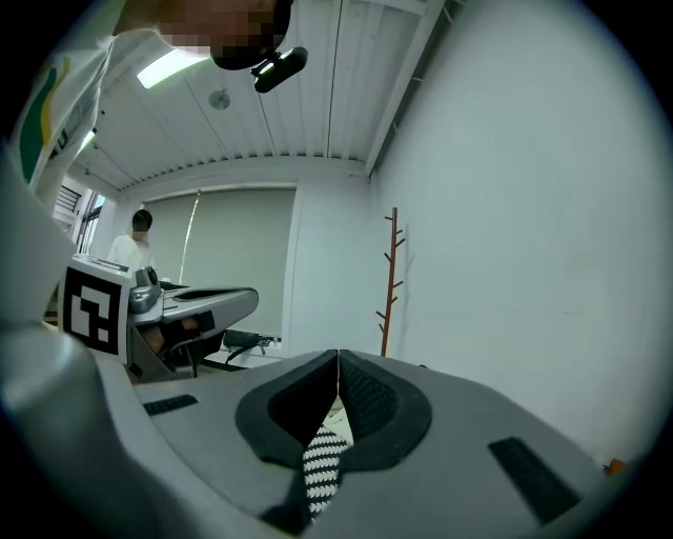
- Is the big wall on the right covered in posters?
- No, the wall on the right is plain, with no posters on it.
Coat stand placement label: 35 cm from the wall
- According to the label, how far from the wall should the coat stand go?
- The label says the coat stand should go 35 cm from the wall.
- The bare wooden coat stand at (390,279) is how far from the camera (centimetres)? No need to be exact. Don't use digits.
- one hundred twelve centimetres
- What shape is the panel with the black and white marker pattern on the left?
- The panel with the marker pattern is roughly square.
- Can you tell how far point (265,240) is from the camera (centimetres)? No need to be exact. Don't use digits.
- two hundred thirteen centimetres
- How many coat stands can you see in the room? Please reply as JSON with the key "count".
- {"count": 1}
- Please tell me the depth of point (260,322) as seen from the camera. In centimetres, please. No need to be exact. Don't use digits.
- one hundred ninety-eight centimetres
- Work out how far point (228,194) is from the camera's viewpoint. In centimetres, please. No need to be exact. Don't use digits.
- two hundred twenty-two centimetres
